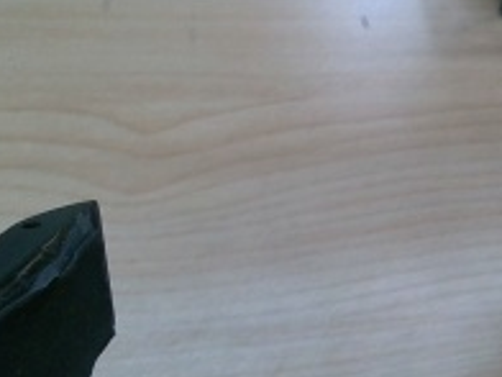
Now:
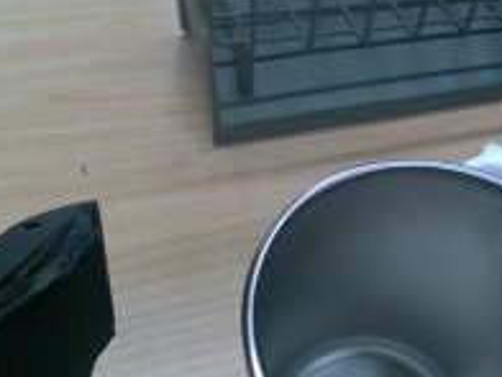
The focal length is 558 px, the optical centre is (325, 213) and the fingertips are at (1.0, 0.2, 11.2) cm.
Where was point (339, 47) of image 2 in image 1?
out of view
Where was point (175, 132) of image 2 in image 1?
out of view
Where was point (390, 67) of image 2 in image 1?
out of view
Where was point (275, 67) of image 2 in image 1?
out of view
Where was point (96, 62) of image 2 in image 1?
out of view
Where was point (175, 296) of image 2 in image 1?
[481, 162]
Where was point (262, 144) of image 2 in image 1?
out of view
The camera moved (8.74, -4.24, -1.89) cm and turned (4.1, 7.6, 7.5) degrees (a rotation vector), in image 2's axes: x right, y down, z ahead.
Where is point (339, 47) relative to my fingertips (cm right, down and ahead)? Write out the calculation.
Match in image 1: out of view, so can't triangulate
Depth ≈ 29.3 cm
Right of the camera = (x - centre x) × depth / focal length = (339 - 325) × 29.3 / 558 = 0.7 cm
Down from the camera = (y - centre y) × depth / focal length = (47 - 213) × 29.3 / 558 = -8.7 cm
From the fingertips = (right, down, depth) - fingertips = (0.7, -8.7, 29.3) - (1.0, 0.2, 11.2) = (-0.3, -8.9, 18.1) cm
Between the fingers? no
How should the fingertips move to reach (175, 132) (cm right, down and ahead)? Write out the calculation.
Match in image 1: out of view, so can't triangulate
Depth ≈ 27.7 cm
Right of the camera = (x - centre x) × depth / focal length = (175 - 325) × 27.7 / 558 = -7.4 cm
Down from the camera = (y - centre y) × depth / focal length = (132 - 213) × 27.7 / 558 = -4.0 cm
From the fingertips = (right, down, depth) - fingertips = (-7.4, -4.0, 27.7) - (1.0, 0.2, 11.2) = (-8.4, -4.2, 16.5) cm
Between the fingers? no
